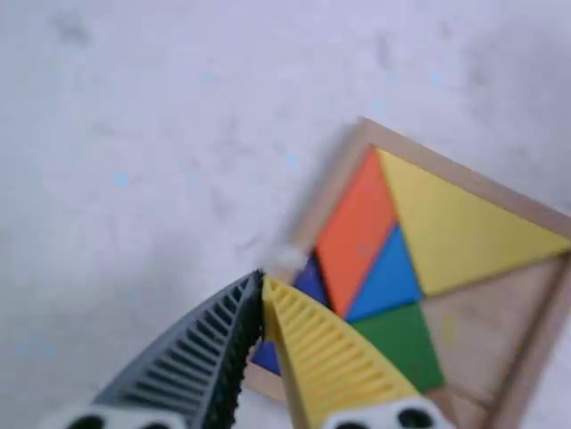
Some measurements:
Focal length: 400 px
**I'm wondering how far the surface at (403, 281) is from the surface at (303, 396). (in millimetres) Number only.**
93

**I'm wondering how far the surface at (355, 393) is from the surface at (302, 249). (in millimetres) Number only.**
86

**I'm wondering how far the surface at (263, 207) is from the surface at (456, 232). (in millimetres) Number only.**
81

**From the camera, how far is the surface at (303, 396), in millimetres? Number only.**
82

**depth of the surface at (302, 249)
(in millimetres) Number only.**
165

**What distance separates the surface at (469, 146) from the camera, in millimetres? Number only.**
182

